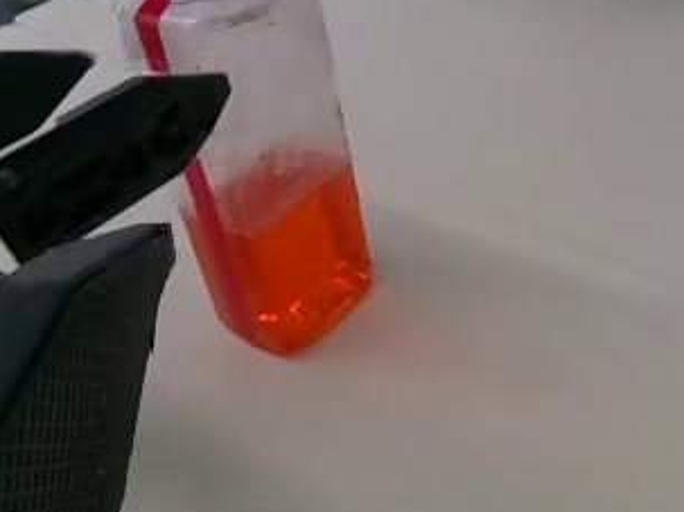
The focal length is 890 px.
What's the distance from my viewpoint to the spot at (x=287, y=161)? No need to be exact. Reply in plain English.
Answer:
From where the picture was taken, the spot at (x=287, y=161) is about 29 cm away.
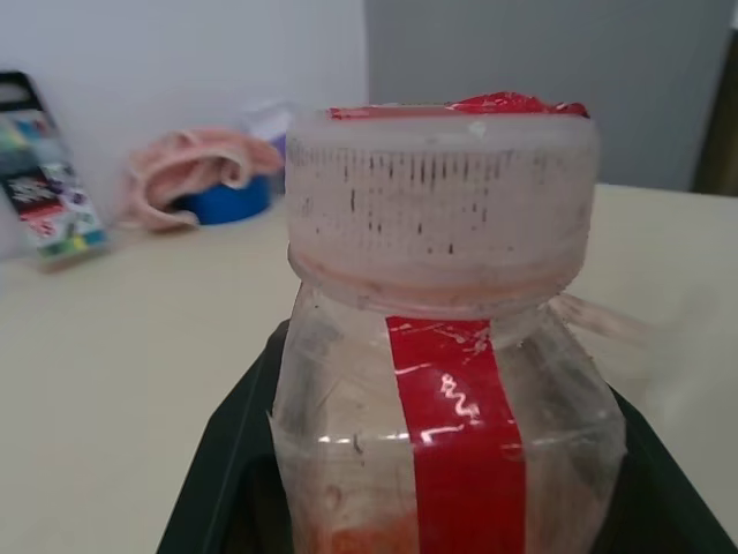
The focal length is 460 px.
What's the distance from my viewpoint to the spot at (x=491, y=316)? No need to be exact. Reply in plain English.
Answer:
From where the picture was taken, the spot at (x=491, y=316) is about 6 cm away.
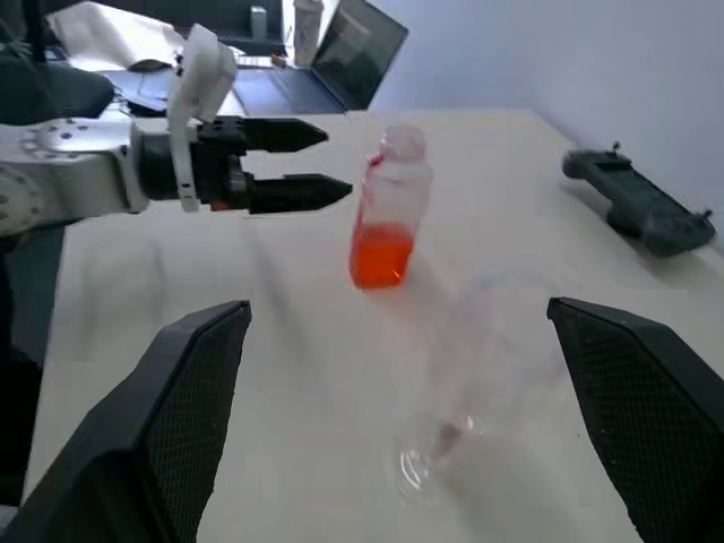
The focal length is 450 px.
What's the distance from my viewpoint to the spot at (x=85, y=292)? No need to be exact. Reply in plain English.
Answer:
From where the picture was taken, the spot at (x=85, y=292) is about 39 cm away.
